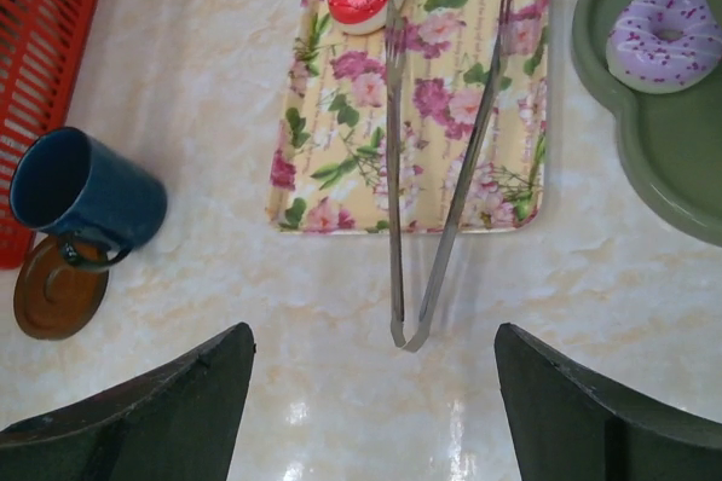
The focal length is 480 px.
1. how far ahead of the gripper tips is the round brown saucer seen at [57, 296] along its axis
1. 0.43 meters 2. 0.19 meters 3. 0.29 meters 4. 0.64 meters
2.
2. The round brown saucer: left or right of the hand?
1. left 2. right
1.
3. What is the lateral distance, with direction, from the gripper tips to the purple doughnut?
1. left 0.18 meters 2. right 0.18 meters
2.
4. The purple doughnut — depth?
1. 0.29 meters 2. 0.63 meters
1.
